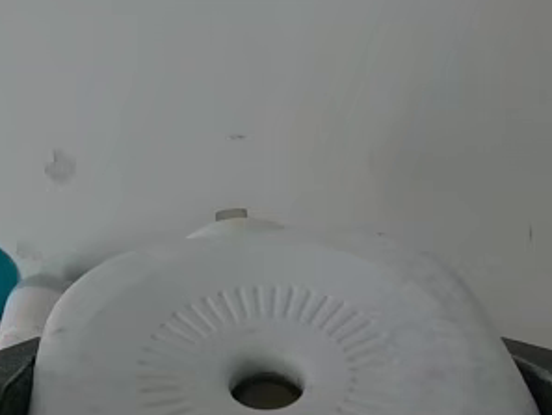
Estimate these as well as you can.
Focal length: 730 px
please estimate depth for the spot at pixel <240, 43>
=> 22.9 centimetres
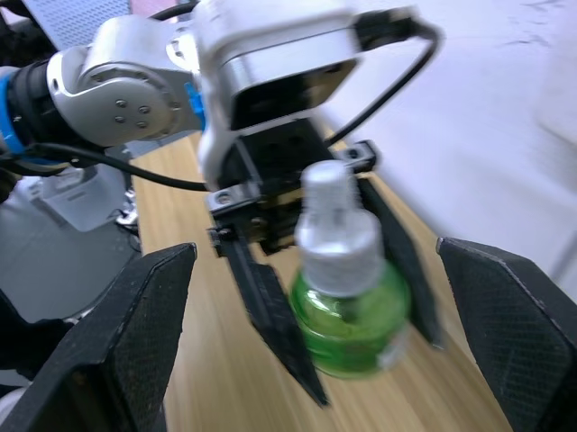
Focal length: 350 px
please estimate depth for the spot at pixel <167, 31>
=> 20.0 centimetres
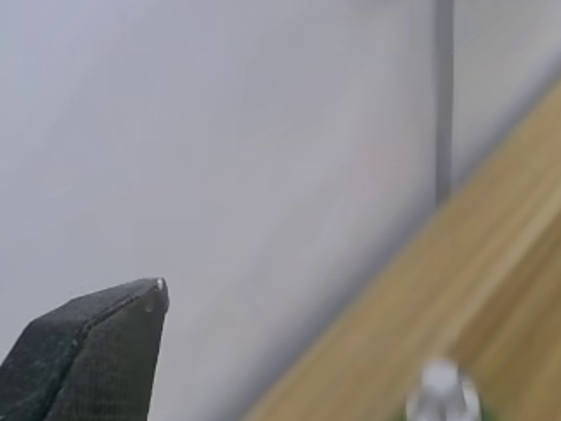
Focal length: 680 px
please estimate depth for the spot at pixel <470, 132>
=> 37.8 centimetres
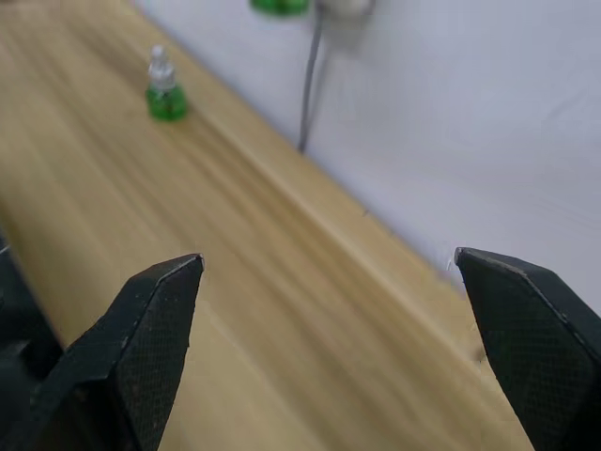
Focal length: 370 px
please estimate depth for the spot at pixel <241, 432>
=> 24.3 centimetres
